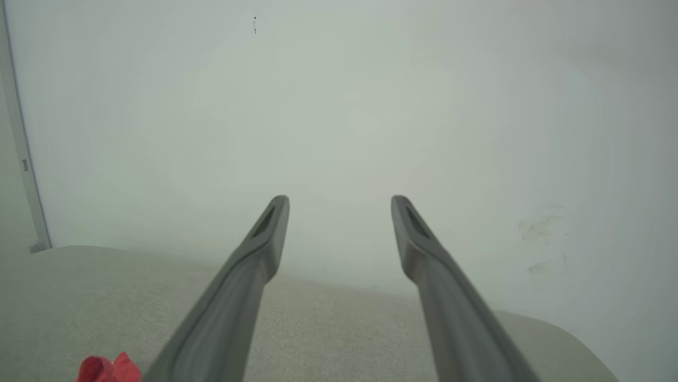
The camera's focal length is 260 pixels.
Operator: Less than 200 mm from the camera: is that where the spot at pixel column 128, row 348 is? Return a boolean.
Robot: False
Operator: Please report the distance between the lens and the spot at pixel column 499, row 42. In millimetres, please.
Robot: About 484 mm
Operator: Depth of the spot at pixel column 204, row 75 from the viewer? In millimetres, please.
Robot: About 626 mm
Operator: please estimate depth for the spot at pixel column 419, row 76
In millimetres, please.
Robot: About 528 mm
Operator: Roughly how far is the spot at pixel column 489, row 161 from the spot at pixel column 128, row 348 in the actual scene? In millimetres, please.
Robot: About 675 mm
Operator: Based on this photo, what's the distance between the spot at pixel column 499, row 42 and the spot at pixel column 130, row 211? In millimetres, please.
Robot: About 1034 mm
